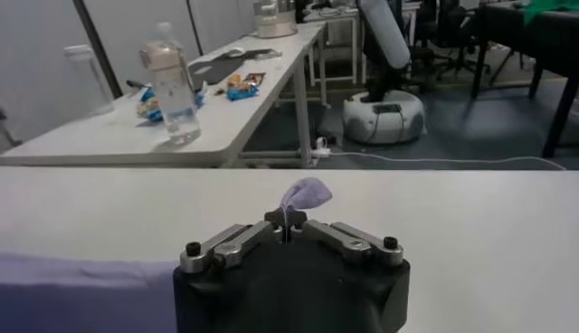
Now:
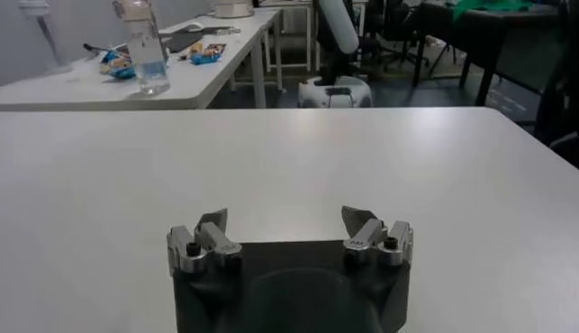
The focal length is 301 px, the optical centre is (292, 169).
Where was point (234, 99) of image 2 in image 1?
[278, 117]
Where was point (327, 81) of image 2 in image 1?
[374, 98]
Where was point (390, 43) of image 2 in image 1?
[444, 51]
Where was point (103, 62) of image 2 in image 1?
[141, 101]
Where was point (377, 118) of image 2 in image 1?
[445, 188]
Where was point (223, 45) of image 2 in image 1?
[262, 75]
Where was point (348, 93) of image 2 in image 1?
[398, 111]
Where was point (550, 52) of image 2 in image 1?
out of view
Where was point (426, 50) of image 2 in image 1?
[487, 56]
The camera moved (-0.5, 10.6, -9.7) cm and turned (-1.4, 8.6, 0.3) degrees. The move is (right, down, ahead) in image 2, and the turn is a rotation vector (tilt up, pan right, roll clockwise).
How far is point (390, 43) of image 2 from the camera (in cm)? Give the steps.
Match in image 1: (444, 51)
Lens distortion: small
Without the rotation = (444, 51) rotated by (1.4, -8.6, -0.3) degrees = (391, 49)
Disparity in y = 49 − 43 = 6 px, too small to triangulate
Estimated depth ≈ 382.9 cm
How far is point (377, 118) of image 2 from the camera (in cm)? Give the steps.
Match in image 1: (445, 188)
Lens distortion: small
Without the rotation = (445, 188) rotated by (1.4, -8.6, -0.3) degrees = (392, 179)
Disparity in y = 179 − 118 = 61 px
Pixels from centre = 179 − 169 = 10 px
Depth = (focal length × move down − pixels from centre × move ahead) ÷ disparity = (301 × 10.6 − 10 × (-9.7)) ÷ 61 = (3190.6 − (-97)) ÷ 61 = 3287.6 ÷ 61 = 53.9 cm
